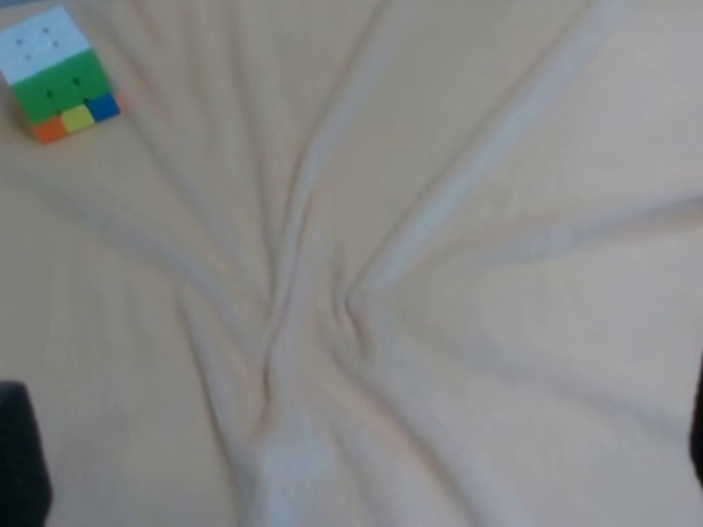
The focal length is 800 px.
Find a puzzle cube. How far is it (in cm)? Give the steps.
Pixel: (57, 72)
Endpoints: (27, 18), (79, 130)
Span in the image = √((79 - 27)² + (130 - 18)²) = 123 px
Actual span ≈ 7.7 cm
Depth = focal length × actual span / span in the image = 800 × 7.7 / 123 = 50.1 cm
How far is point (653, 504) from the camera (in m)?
0.37
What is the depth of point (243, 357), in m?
0.42
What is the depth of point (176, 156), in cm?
51.2
